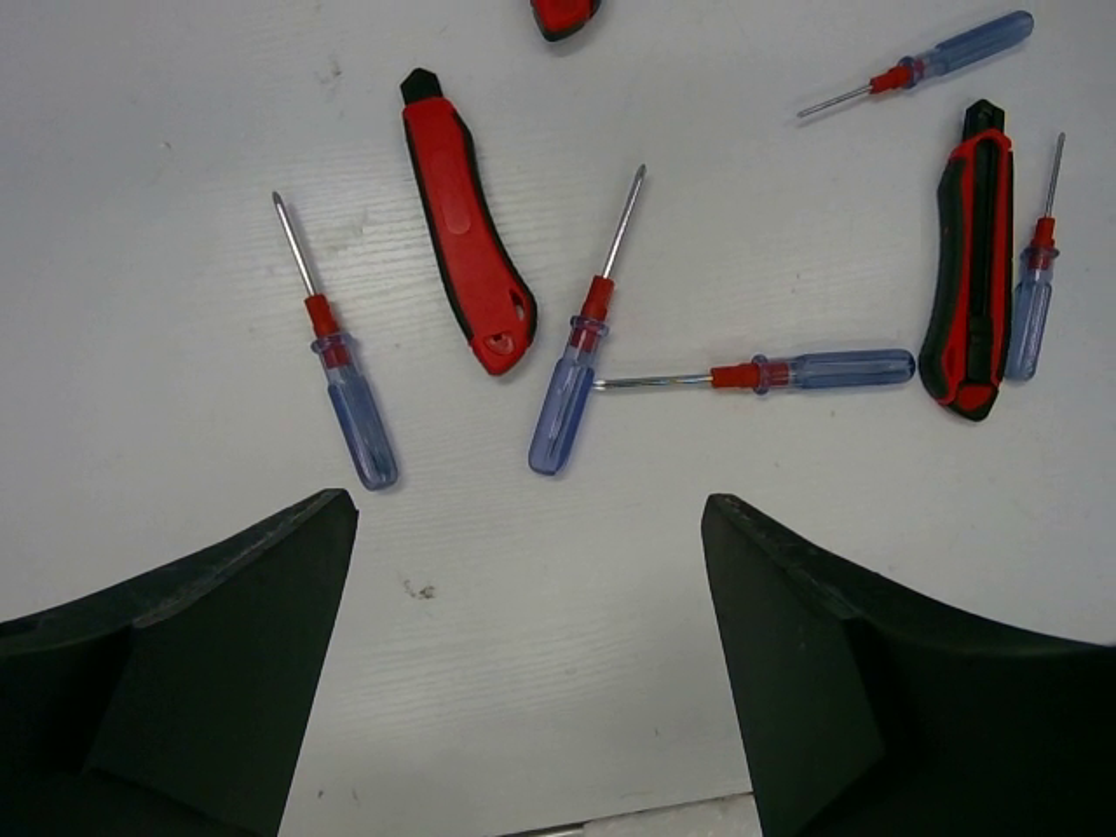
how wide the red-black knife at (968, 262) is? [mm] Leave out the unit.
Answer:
35
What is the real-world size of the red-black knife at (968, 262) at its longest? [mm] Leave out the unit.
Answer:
156
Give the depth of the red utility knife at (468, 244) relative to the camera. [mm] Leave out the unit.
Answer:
330
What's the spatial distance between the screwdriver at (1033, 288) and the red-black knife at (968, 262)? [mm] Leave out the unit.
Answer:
39
